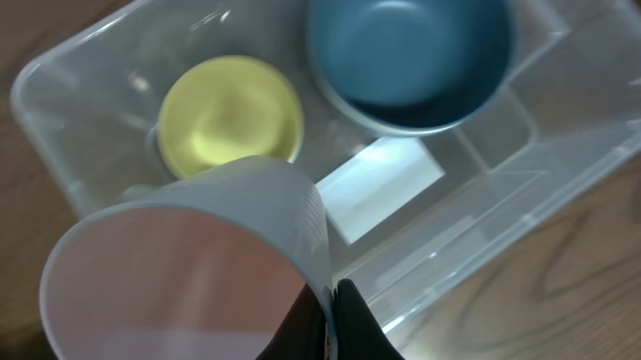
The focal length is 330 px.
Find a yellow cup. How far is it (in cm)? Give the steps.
Location: (230, 120)
Edges: (159, 124), (299, 101)
Span in pixels = sqrt((299 - 159)**2 + (124 - 101)**2) = 142 px
True span ~ 12.1 cm
Distance from the camera = focal length * true span / span in pixels = 330 * 12.1 / 142 = 28.1 cm
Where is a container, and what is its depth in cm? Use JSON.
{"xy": [508, 165], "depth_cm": 34.7}
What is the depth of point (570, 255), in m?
0.339
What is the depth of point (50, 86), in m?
0.353
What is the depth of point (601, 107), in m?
0.359
